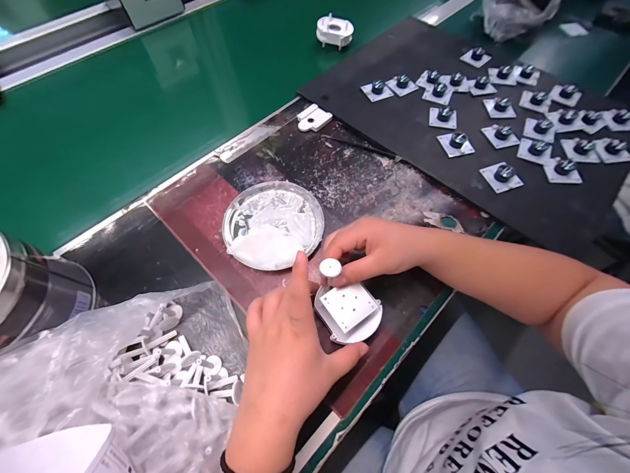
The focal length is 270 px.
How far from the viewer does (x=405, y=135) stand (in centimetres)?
41.4

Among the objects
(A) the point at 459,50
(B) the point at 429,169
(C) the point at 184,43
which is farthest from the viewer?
(C) the point at 184,43

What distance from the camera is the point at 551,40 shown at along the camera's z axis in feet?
2.126

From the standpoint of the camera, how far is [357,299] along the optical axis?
273mm

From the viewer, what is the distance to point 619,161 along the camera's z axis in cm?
40.3

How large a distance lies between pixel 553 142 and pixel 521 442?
41.5 cm

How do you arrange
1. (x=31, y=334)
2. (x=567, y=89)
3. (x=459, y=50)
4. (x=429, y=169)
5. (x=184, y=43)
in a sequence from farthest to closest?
(x=184, y=43) → (x=459, y=50) → (x=567, y=89) → (x=429, y=169) → (x=31, y=334)

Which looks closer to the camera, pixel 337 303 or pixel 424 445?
pixel 337 303

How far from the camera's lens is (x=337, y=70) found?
0.508 metres

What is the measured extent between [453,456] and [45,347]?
36.8 cm

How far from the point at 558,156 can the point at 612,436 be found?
370mm

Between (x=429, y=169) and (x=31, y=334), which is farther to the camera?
(x=429, y=169)

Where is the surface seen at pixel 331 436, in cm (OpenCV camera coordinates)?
(1.6, 19.4, 26.0)

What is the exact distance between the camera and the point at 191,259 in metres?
0.338

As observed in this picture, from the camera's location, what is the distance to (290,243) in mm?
336

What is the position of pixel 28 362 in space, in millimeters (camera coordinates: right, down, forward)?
(-226, 99, 212)

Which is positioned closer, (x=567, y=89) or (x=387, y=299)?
(x=387, y=299)

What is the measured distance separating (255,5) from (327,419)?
94.2 cm

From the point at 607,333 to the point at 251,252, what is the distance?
1.121ft

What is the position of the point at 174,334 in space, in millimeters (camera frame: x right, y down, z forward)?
(-156, 108, 297)

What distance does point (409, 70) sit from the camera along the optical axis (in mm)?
503

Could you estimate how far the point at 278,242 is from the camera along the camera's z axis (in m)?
0.330

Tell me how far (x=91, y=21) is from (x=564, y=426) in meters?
1.041
